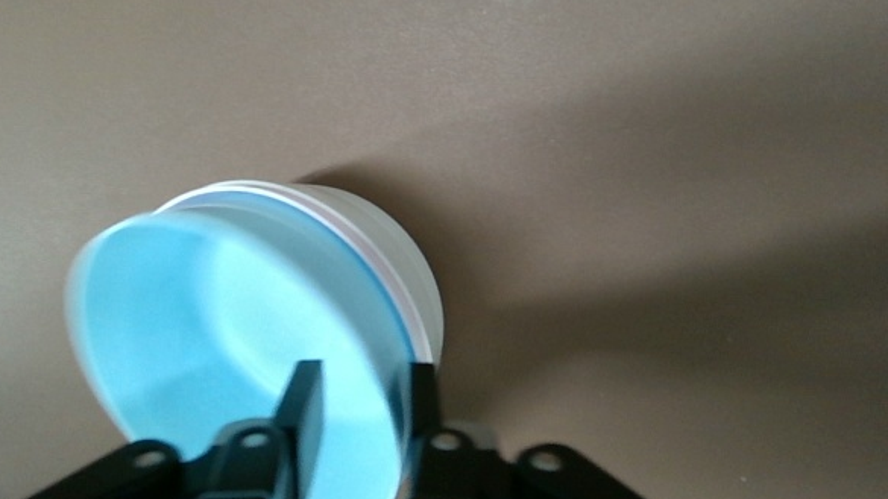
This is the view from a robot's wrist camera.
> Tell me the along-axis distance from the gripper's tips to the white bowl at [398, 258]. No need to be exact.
3 cm
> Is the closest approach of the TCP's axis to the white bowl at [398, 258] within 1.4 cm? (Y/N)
N
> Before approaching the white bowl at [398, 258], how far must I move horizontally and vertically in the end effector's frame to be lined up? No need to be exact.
1 cm right / 3 cm up
